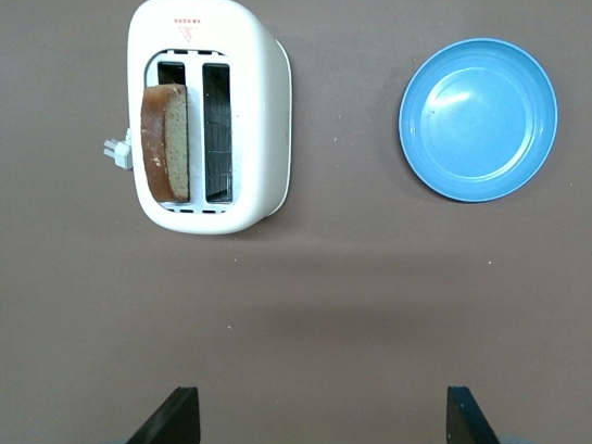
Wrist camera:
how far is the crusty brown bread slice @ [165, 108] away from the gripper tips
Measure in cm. approx. 28.7 cm
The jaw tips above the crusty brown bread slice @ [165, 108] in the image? no
